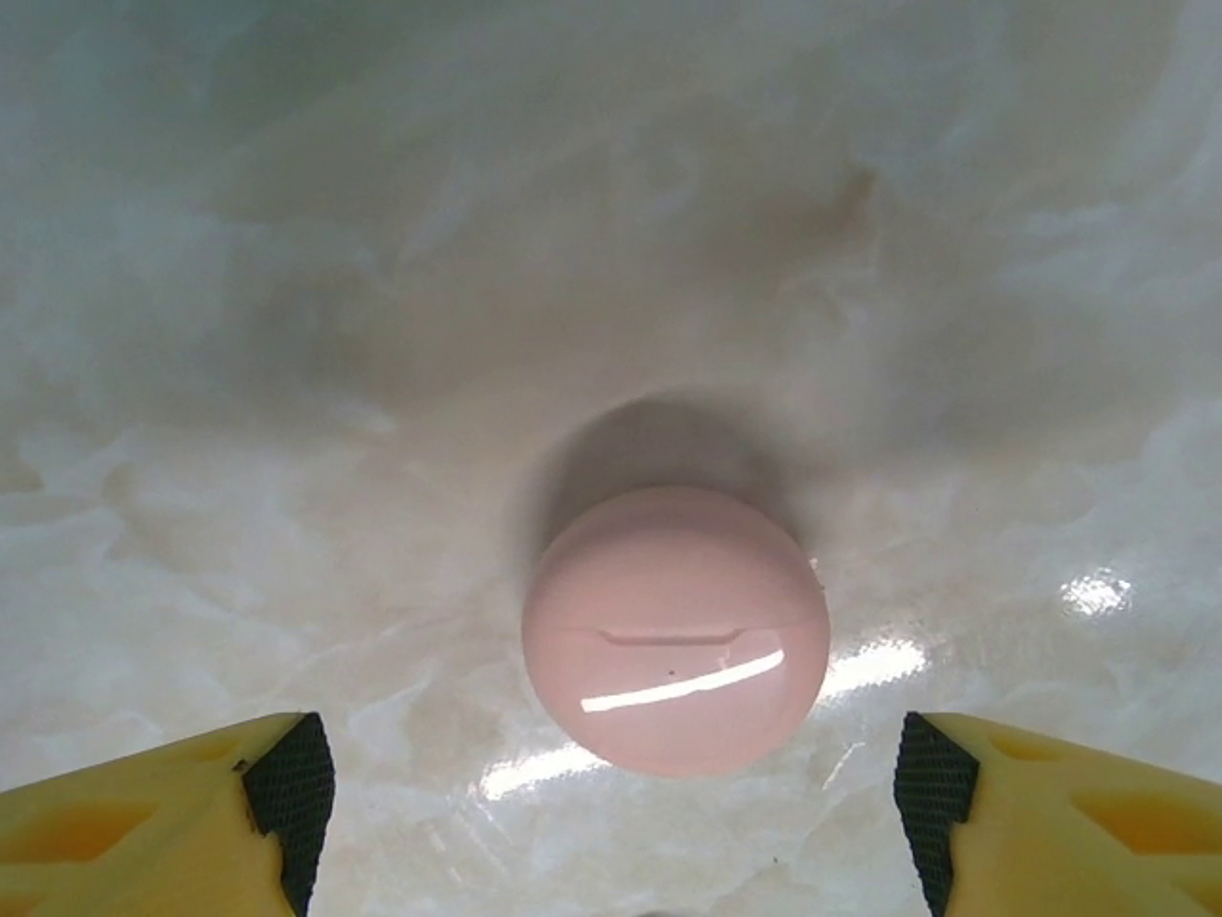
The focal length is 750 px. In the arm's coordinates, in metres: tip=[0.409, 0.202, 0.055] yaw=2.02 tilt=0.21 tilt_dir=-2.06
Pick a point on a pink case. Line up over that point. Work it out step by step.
Pink case: at (676, 631)
Where the gripper would land: (633, 659)
Offset right in the picture ≈ 0.007 m
Offset up in the picture ≈ 0.005 m
Picture right, in the arm's axes = (cos(yaw), sin(yaw)) = (cos(2.02), sin(2.02)) = (-0.434, 0.901)
Picture up, in the arm's axes = (-sin(yaw), cos(yaw)) = (-0.901, -0.434)
Move = offset right · picture right + offset up · picture up = 0.007 · (-0.434, 0.901) + 0.005 · (-0.901, -0.434) = (-0.008, 0.004) m
Target = tip + move = (0.409, 0.202) + (-0.008, 0.004) = (0.401, 0.206) m
Distance to move = √((-0.008)² + 0.004²) = 0.009 m
Lined up before the move (within 0.02 m)? 0.009 < 0.02, so yes
